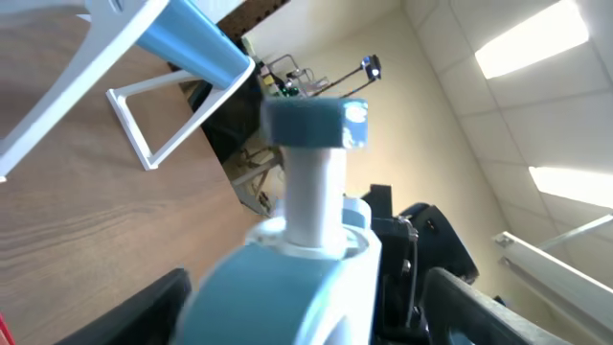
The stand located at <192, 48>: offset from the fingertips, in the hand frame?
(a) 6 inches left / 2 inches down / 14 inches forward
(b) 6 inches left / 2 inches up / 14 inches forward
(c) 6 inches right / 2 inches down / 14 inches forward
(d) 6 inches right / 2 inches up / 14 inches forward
(b) 6 inches left / 2 inches up / 14 inches forward
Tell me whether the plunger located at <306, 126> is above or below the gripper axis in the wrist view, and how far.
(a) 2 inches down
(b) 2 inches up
(b) 2 inches up
